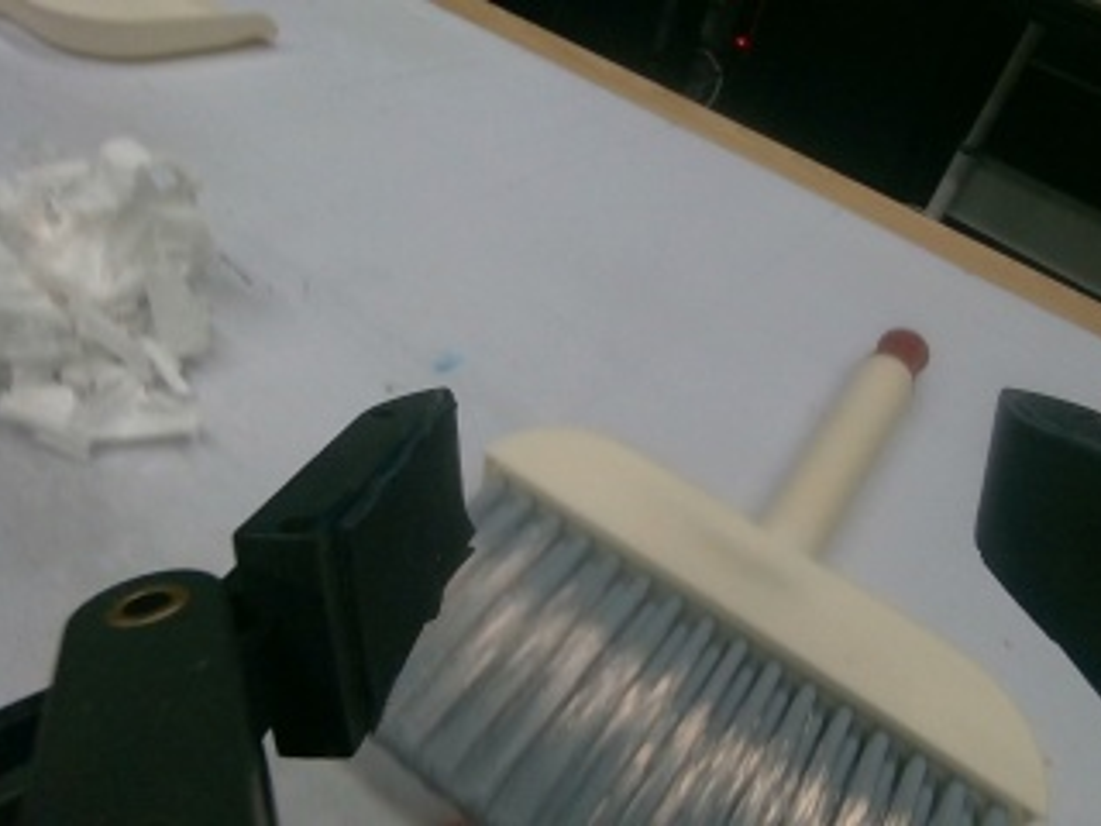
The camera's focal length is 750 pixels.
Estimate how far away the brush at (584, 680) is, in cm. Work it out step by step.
True size ≈ 12.4 cm
Endpoints: (379, 737), (874, 600)
Apparent size = √((874 − 379)² + (737 − 600)²) = 514 px
Depth = focal length × true size ÷ apparent size = 750 × 12.4 ÷ 514 = 18.1 cm
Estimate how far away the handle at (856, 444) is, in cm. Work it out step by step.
True size ≈ 2.2 cm
Endpoints: (822, 424), (876, 456)
Apparent size = √((876 − 822)² + (456 − 424)²) = 63 px
Depth = focal length × true size ÷ apparent size = 750 × 2.2 ÷ 63 = 26.2 cm
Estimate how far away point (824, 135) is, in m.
1.747
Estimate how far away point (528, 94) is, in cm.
44.7
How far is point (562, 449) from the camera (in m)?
0.218
